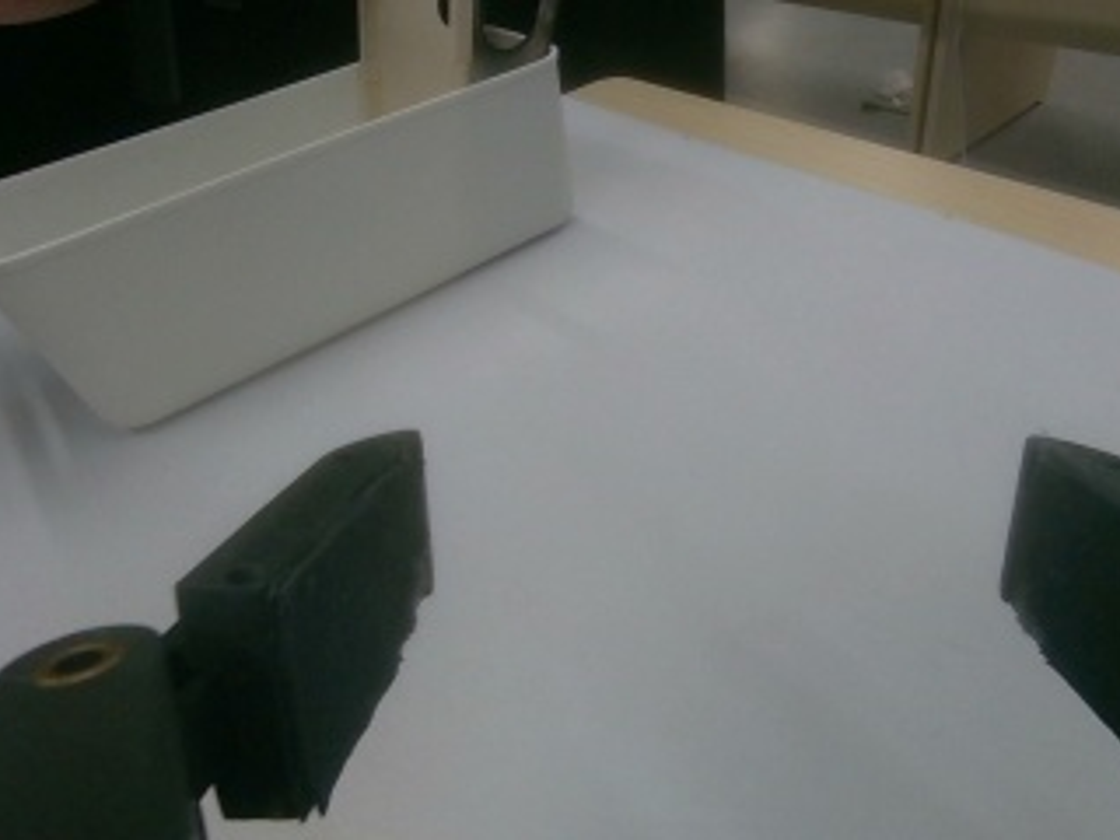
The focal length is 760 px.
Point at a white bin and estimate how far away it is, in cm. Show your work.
Position in the image: (201, 246)
Endpoints: (16, 321), (560, 140)
Span in the image = √((560 − 16)² + (321 − 140)²) = 573 px
Real span ≈ 25.5 cm
Distance from the camera = focal length × real span / span in the image = 760 × 25.5 / 573 = 33.8 cm
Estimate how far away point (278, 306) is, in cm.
35.5
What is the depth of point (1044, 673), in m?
0.220
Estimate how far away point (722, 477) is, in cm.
29.0
